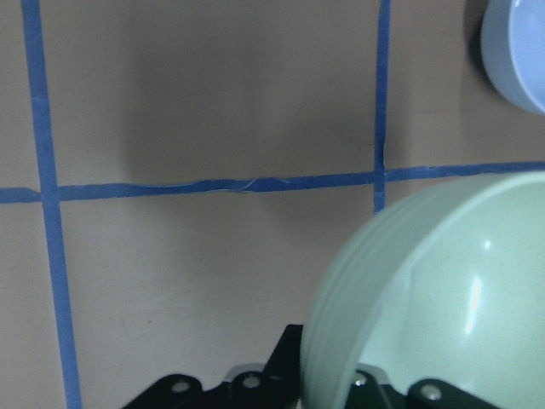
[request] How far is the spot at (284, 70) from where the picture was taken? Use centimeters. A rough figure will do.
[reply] 28
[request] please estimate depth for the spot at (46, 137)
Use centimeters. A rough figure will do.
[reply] 25
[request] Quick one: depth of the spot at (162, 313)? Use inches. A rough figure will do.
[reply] 11
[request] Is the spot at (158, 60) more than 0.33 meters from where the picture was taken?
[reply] No.
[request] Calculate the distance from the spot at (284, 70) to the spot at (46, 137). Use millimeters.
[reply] 166
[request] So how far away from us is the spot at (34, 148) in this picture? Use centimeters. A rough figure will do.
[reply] 25
